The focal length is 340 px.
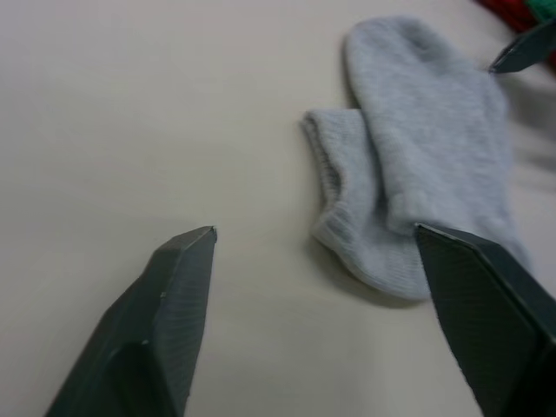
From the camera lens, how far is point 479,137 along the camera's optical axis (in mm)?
192

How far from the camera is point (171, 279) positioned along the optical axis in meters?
0.066

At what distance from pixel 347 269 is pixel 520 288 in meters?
0.068

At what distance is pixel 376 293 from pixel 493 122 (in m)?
0.152

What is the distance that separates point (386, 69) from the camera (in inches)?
7.47

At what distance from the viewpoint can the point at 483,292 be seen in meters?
0.067

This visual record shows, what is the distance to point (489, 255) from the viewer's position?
69mm

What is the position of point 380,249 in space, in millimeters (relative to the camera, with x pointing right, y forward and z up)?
(39, 129, -16)

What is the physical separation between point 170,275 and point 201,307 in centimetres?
1.8

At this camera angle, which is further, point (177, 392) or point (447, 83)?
point (447, 83)

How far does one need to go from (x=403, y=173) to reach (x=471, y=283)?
70mm

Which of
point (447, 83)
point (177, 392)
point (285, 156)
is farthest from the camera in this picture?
point (447, 83)

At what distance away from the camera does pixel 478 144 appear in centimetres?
18.9

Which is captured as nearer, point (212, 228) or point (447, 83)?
point (212, 228)

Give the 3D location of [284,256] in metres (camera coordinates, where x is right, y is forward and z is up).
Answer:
(0.002, 0.120, -0.017)

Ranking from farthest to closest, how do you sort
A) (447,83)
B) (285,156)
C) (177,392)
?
(447,83) → (285,156) → (177,392)

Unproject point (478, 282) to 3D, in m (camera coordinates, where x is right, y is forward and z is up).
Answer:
(0.041, 0.068, -0.015)

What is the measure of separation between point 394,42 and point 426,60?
0.025m

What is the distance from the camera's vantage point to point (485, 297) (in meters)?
0.066

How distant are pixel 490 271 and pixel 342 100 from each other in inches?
5.22

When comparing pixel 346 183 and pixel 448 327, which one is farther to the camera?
pixel 346 183

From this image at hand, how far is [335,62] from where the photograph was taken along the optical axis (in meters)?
0.193

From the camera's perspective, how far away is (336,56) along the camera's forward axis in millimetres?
197
